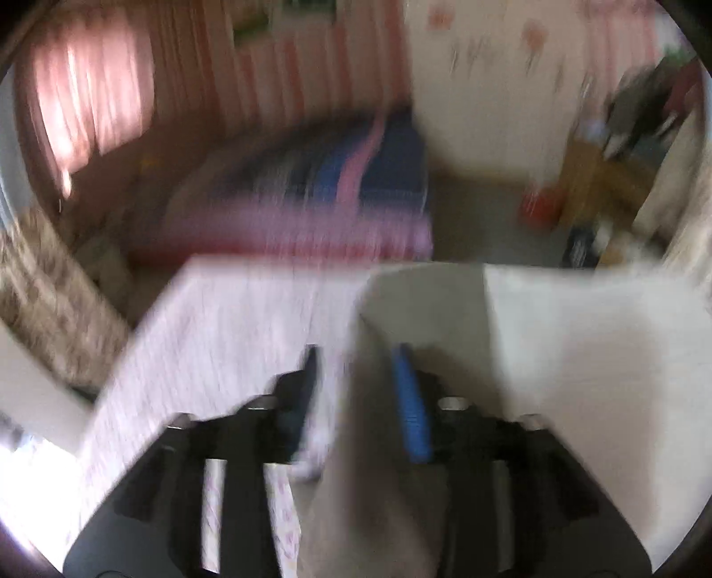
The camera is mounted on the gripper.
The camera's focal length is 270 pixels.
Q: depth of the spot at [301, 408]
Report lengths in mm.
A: 81 mm or so.
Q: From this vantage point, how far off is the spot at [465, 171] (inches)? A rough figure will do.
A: Depth: 84 in.
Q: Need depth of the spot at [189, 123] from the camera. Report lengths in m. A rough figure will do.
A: 2.15 m.
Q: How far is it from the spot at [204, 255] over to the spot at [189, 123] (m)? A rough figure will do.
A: About 2.01 m, straight-line.
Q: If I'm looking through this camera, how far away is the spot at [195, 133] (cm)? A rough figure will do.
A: 226 cm.
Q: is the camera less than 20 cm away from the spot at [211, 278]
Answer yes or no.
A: no
